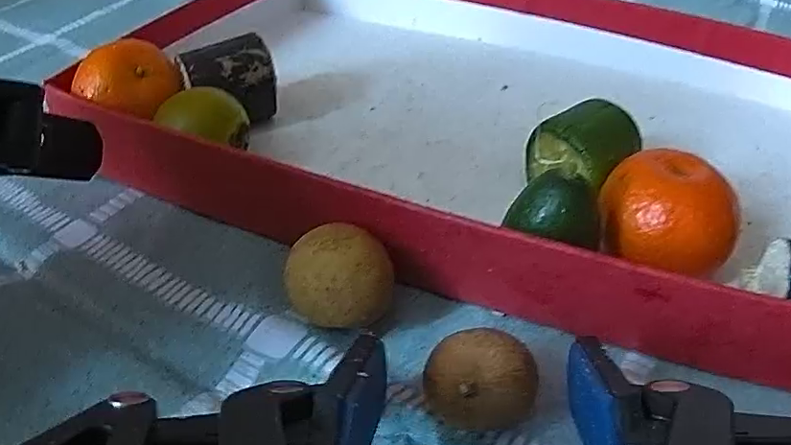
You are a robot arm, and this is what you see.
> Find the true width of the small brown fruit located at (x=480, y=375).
2.6 cm
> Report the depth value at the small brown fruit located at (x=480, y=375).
15.3 cm
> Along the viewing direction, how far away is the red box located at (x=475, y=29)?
35.3 cm
